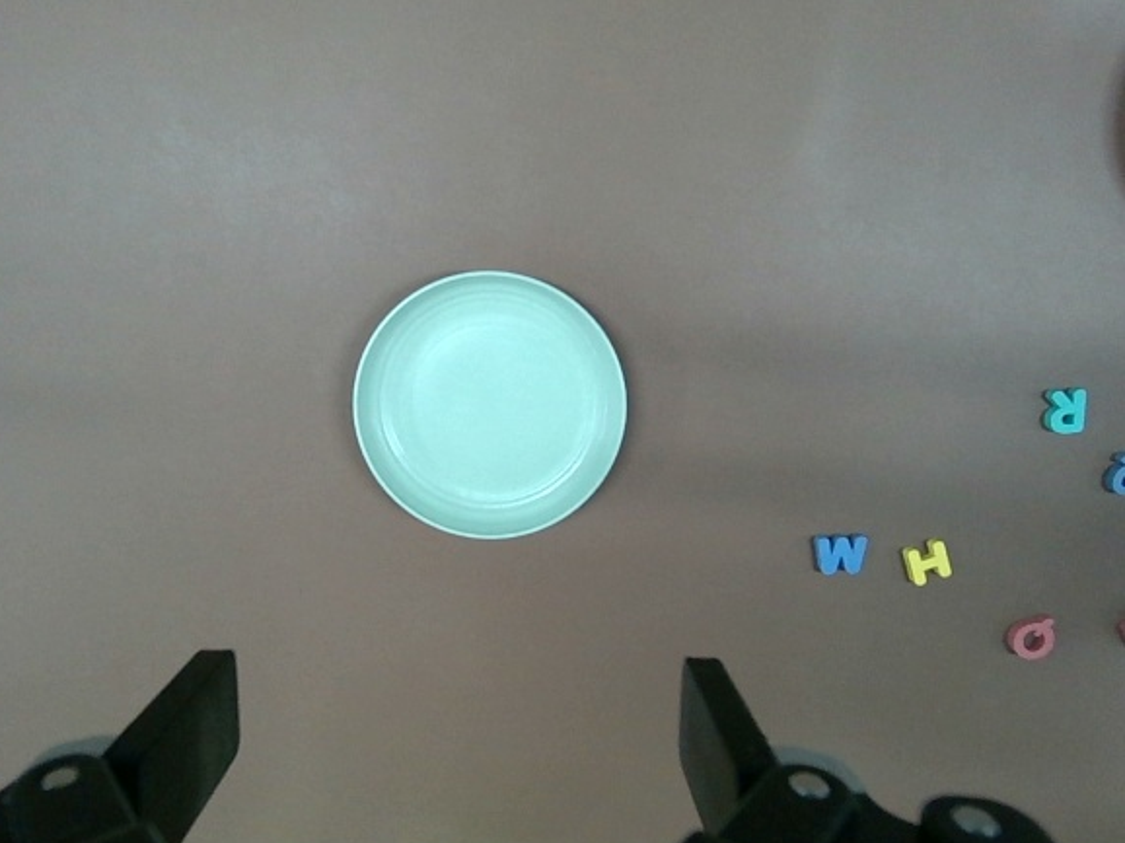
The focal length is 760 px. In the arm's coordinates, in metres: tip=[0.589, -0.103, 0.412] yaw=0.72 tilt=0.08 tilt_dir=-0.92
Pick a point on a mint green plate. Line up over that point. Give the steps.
Mint green plate: pixel (491, 396)
Going straight down, the gripper lands at: (498, 400)
Offset right in the picture ≈ -0.005 m
Offset up in the picture ≈ 0.003 m
Picture right, in the arm's axes = (cos(yaw), sin(yaw)) = (cos(0.72), sin(0.72)) = (0.752, 0.659)
Picture up, in the arm's axes = (-sin(yaw), cos(yaw)) = (-0.659, 0.752)
Move = offset right * picture right + offset up * picture up = -0.005 * (0.752, 0.659) + 0.003 * (-0.659, 0.752) = (-0.006, -0.001) m
New position = tip + move = (0.589, -0.103) + (-0.006, -0.001) = (0.583, -0.104) m
Distance to move = sqrt((-0.006)^2 + (-0.001)^2) = 0.006 m
Lined up before moving (within 0.02 m)? 0.006 < 0.02, so yes
